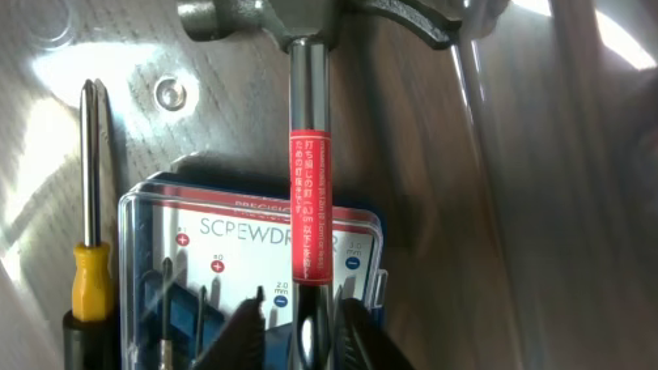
To line the gripper up with the hammer @ (x=293, y=3), it should move 1 mm to the left and 67 mm up.
By my estimate, the hammer @ (x=293, y=3) is 93 mm from the camera.
